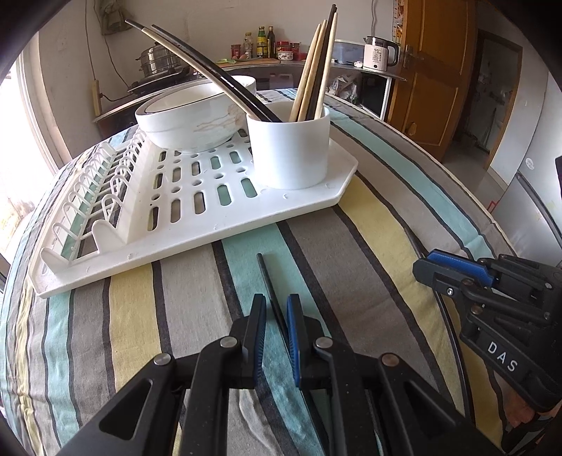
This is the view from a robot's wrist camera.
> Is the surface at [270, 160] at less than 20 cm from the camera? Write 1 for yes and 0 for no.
1
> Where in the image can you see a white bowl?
[190, 119]
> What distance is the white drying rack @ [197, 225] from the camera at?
The camera sees the white drying rack @ [197, 225] at a depth of 15.7 cm.
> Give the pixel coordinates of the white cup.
[292, 151]
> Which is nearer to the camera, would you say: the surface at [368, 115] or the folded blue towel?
No folded blue towel in view, so I can't say.
